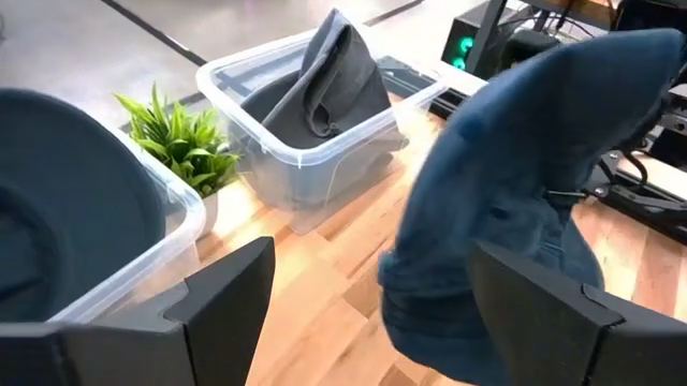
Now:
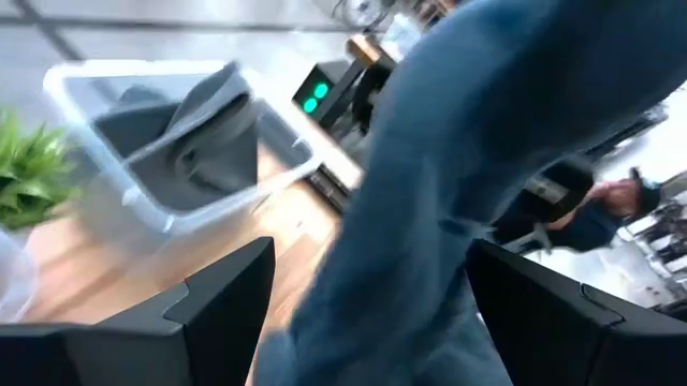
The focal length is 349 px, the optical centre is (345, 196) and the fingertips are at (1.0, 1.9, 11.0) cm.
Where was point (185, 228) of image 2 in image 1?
[315, 159]
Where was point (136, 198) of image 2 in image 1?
[273, 146]
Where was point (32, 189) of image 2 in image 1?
[199, 150]
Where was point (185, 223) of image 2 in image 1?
[314, 154]
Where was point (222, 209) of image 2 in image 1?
[349, 138]
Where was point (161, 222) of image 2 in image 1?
[294, 158]
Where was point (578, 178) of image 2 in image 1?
out of view
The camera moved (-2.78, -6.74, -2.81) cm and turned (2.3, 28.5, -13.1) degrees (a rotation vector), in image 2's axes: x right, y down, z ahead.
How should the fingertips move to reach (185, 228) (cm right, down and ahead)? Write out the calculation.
Match in image 1: (315, 159)
Lens distortion: small
Without the rotation = (315, 159) rotated by (-2.3, -28.5, 13.1) degrees = (127, 138)
Parallax in y = 138 − 228 = -90 px
Pixels from centre = 138 − 196 = -58 px
Depth = (focal length × move down − pixels from centre × move ahead) ÷ parallax = (349 × (-6.74) − (-58) × (-2.81)) ÷ (-90) = (-2352.26 − 162.98) ÷ (-90) = -2515.24 ÷ (-90) = 27.9 cm
Right of the camera = (x − centre x) × depth ÷ focal length = (185 − 345) × 27.9 ÷ 349 = -12.8 cm
Down from the camera = (y − centre y) × depth ÷ focal length = (228 − 196) × 27.9 ÷ 349 = 2.6 cm
From the fingertips = (right, down, depth) − fingertips = (-12.8, 2.6, 27.9) − (1.0, 1.9, 11.0) = (-13.8, 0.7, 16.9) cm
Between the fingers? no
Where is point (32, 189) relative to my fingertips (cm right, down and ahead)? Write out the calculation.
Match in image 1: (199, 150)
Lens distortion: small
Without the rotation = (199, 150) rotated by (-2.3, -28.5, 13.1) degrees = (-60, 75)
Parallax in y = 75 − 189 = -114 px
Pixels from centre = 75 − 196 = -121 px
Depth = (focal length × move down − pixels from centre × move ahead) ÷ parallax = (349 × (-6.74) − (-121) × (-2.81)) ÷ (-114) = (-2352.26 − 340.01) ÷ (-114) = -2692.27 ÷ (-114) = 23.6 cm
Right of the camera ≈ -21.5 cm
Down from the camera ≈ -0.5 cm
From the fingertips = (right, down, depth) − fingertips = (-21.5, -0.5, 23.6) − (1.0, 1.9, 11.0) = (-22.5, -2.4, 12.6) cm
Between the fingers? no
